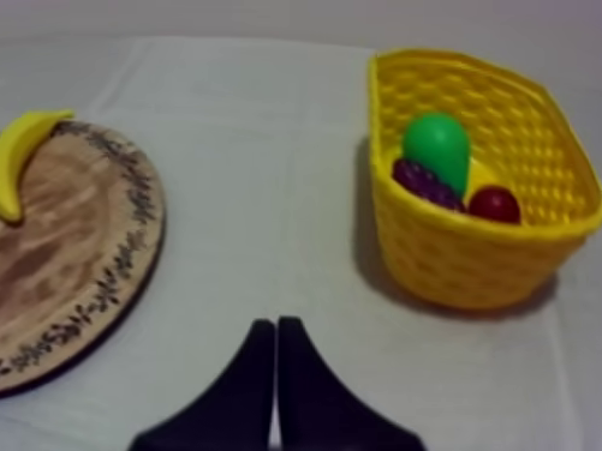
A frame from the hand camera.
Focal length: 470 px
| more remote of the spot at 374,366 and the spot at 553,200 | The spot at 553,200 |
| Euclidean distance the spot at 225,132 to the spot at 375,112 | 19 centimeters |
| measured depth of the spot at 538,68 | 62 centimeters |
